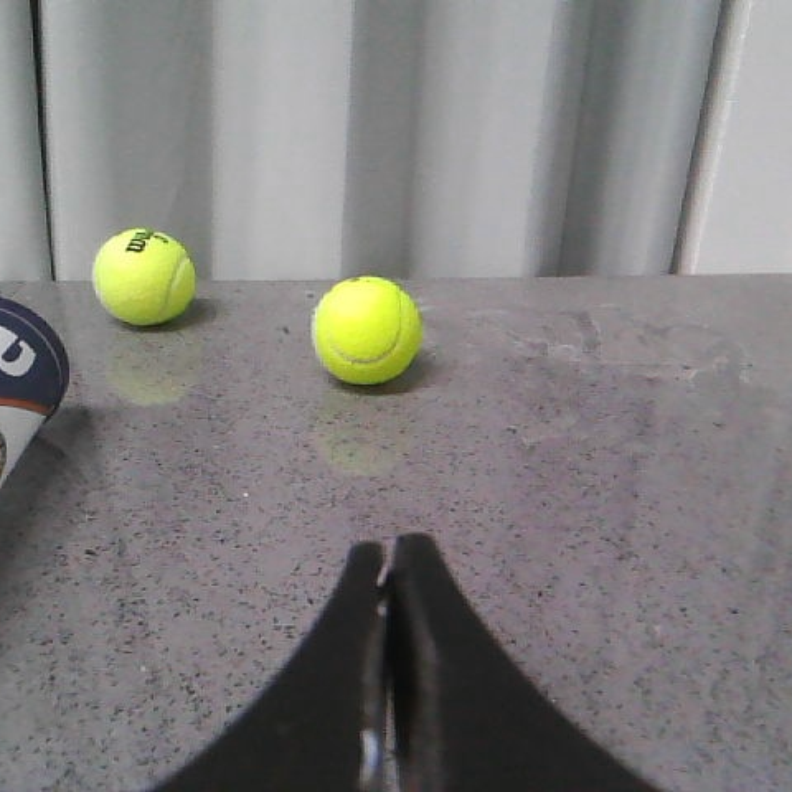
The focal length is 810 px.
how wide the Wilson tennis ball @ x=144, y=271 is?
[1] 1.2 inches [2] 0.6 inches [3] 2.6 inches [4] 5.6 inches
[3]
